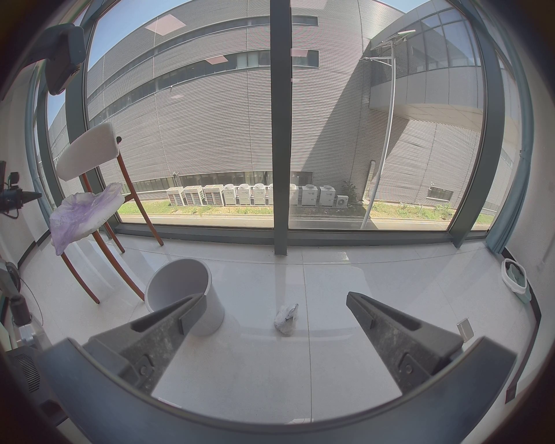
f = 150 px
Would you say pixel (373, 254) lies more than 200 cm from where the camera is?

nope

If I'm looking through this camera, how far away is pixel (227, 194) in cm? Digits only.

80.8

what's the real distance pixel (262, 84) to pixel (142, 195)
Give it in cm. Digits only.

101.8

